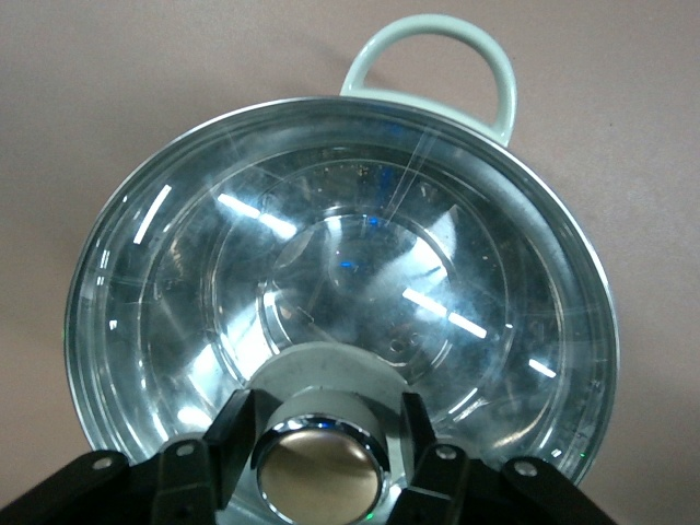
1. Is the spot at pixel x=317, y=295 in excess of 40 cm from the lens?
nope
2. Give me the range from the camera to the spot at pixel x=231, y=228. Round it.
The depth is 22 cm.
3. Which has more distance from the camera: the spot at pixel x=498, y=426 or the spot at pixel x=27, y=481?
Farther: the spot at pixel x=27, y=481
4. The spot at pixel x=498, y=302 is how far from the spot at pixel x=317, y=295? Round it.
About 11 cm apart.
